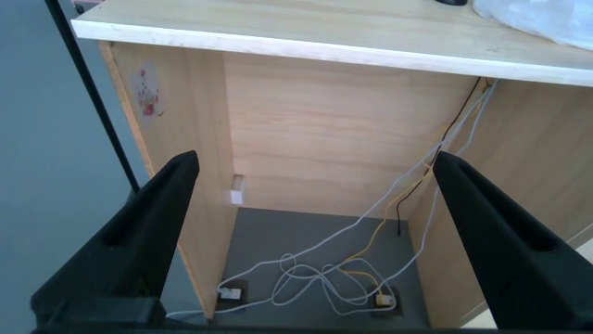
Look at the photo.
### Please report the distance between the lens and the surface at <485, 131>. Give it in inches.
Around 29.1 in.

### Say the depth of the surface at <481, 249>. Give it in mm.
Its depth is about 98 mm.

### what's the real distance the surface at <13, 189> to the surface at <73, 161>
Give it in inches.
I get 9.0 in.

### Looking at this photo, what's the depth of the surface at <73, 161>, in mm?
1189 mm from the camera.

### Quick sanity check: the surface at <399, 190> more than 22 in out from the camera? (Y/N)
Y.

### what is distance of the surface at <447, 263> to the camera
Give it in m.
Approximately 0.862 m.

